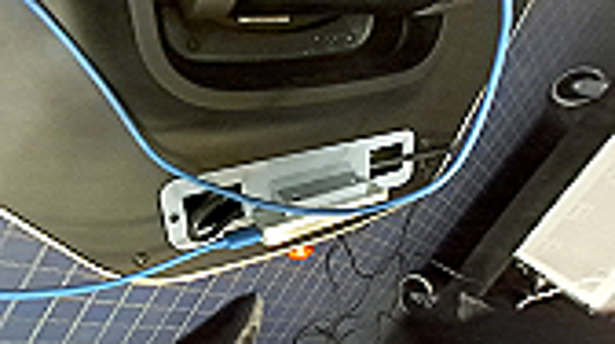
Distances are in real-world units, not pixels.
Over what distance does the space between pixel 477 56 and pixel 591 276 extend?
74.6 cm

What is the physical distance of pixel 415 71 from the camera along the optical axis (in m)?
0.241

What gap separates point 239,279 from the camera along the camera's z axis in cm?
72.3

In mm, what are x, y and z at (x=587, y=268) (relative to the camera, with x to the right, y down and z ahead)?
(661, 205, 754)

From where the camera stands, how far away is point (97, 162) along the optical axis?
0.602 ft

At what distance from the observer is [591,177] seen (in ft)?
2.728

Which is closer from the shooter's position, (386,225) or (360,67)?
(360,67)

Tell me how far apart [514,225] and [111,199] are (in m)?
0.964

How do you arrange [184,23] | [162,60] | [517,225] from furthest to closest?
[517,225] → [184,23] → [162,60]

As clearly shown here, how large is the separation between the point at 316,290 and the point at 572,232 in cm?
65.6

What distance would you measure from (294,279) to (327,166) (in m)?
0.607

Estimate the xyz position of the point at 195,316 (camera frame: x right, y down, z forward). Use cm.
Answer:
(-23.0, 29.3, 70.5)

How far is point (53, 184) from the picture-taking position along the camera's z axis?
177 millimetres

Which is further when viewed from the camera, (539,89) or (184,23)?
(539,89)

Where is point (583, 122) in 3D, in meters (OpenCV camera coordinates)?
(0.754, -0.156, 0.872)

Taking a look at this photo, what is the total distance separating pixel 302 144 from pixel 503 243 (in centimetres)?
84.5

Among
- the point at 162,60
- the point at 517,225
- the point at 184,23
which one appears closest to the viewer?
the point at 162,60

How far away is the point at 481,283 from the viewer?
2.826 ft

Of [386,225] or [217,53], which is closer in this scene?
[217,53]

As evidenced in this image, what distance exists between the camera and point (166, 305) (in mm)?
654

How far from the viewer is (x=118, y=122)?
181mm

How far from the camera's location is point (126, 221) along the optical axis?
20.3 centimetres

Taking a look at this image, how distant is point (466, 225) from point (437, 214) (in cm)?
18.1
